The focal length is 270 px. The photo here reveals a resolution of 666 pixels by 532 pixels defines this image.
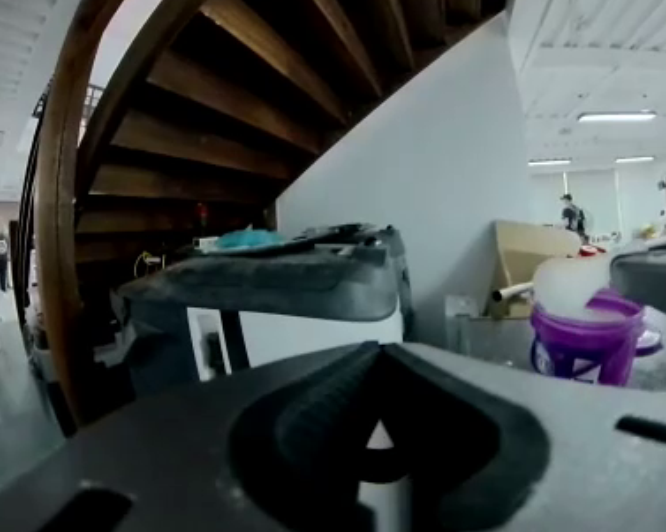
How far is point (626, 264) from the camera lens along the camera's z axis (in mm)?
106

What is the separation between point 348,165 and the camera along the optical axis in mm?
1628

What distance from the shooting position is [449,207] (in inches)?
57.58

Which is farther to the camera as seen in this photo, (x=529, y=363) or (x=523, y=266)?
(x=523, y=266)

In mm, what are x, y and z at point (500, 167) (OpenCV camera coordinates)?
(994, -566, 1305)

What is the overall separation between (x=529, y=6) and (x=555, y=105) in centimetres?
238.0

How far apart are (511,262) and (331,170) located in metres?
1.227

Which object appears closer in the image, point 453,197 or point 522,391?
point 522,391

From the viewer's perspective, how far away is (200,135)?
1081 millimetres

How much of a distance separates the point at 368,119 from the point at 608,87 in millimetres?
3066

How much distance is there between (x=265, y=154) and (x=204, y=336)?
1.293 m

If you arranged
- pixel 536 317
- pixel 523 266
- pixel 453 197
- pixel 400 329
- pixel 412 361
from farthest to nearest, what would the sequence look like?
pixel 453 197, pixel 523 266, pixel 400 329, pixel 536 317, pixel 412 361

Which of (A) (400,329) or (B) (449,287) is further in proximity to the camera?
(B) (449,287)

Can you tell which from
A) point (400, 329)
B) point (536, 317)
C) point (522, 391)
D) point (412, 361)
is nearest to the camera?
point (522, 391)

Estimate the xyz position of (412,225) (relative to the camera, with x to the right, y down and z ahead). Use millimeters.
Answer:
(484, -242, 1568)

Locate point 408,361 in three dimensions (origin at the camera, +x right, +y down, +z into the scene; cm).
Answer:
(2.6, 3.5, 9.4)

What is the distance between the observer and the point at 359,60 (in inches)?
40.79

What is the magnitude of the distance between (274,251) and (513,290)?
0.758 metres

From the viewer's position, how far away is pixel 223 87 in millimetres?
895

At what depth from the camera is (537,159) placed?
3.765 metres

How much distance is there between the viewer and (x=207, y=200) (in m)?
1.441

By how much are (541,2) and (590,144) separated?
4.000 meters

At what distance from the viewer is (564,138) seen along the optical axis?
3.008 meters
